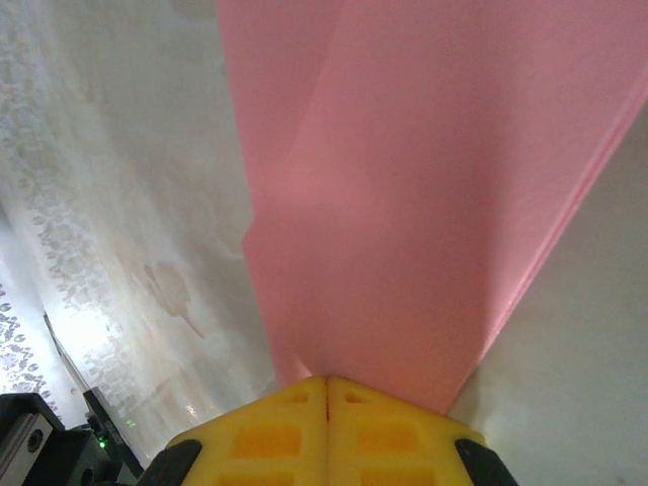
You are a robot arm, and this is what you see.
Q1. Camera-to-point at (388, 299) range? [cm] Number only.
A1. 7.1

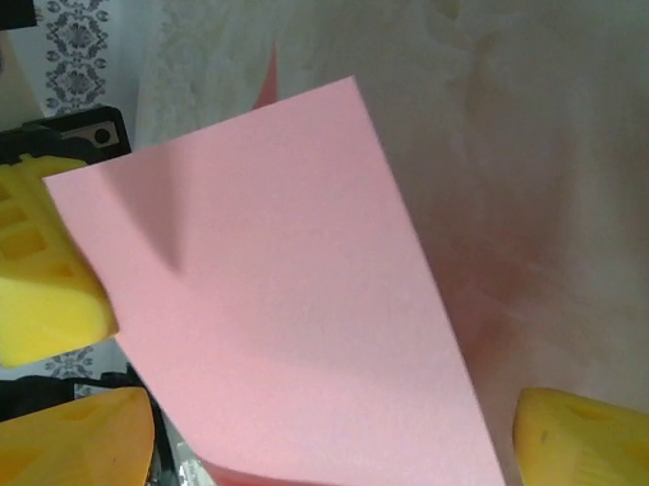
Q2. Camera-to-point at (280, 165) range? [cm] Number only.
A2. 7.7

